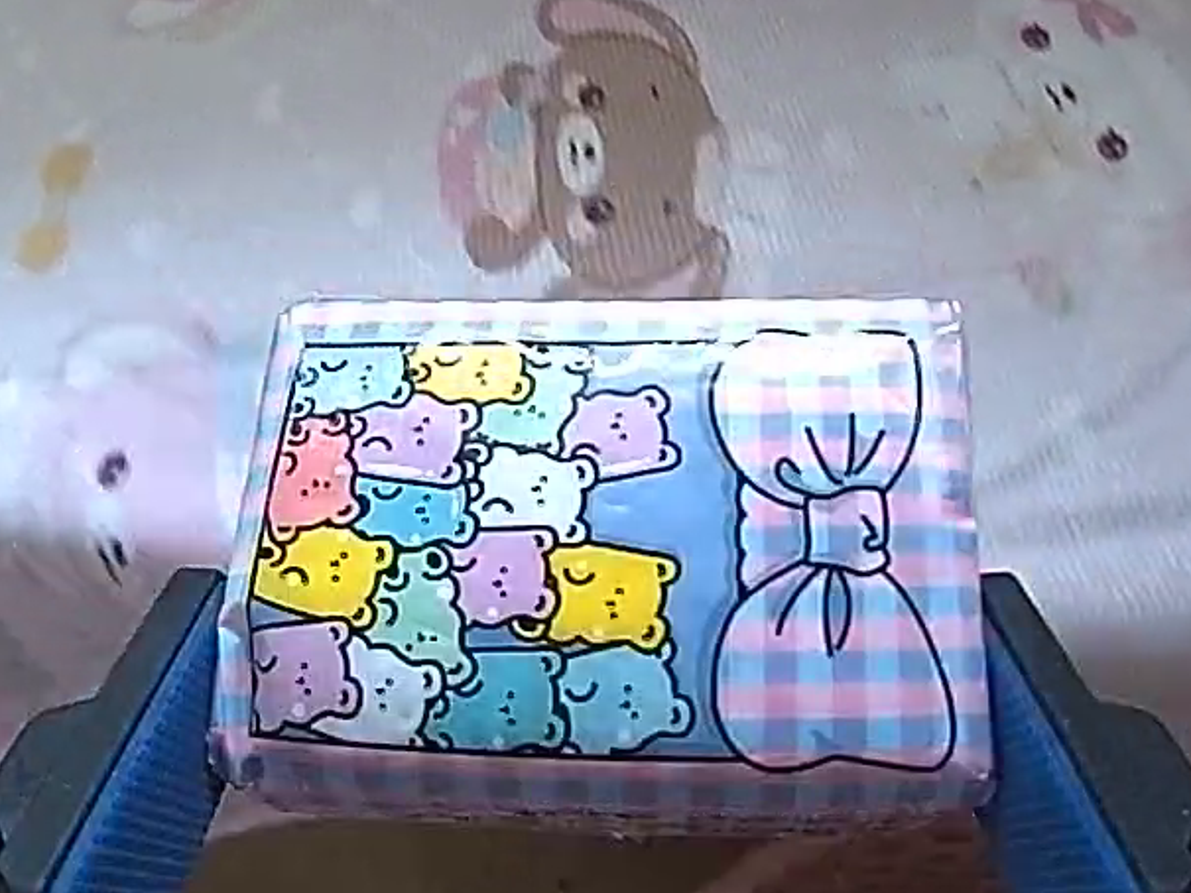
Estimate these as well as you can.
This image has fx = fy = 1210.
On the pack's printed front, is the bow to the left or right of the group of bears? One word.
Right
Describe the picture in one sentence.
A gripper with blue-lined jaws is around a plastic-wrapped pack printed with colourful cartoon bears and a checked bow, over pale fabric with a cartoon animal print.
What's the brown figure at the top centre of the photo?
a cartoon bear print
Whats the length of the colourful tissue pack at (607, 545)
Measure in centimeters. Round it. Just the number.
7
